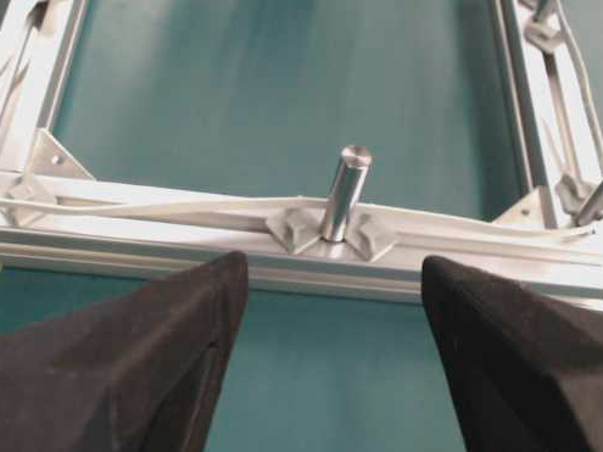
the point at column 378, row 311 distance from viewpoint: 35.3 cm
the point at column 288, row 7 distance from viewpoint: 46.1 cm
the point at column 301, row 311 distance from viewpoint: 34.6 cm
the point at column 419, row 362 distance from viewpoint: 34.1 cm
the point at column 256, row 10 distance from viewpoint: 45.6 cm
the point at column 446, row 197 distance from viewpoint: 39.8 cm
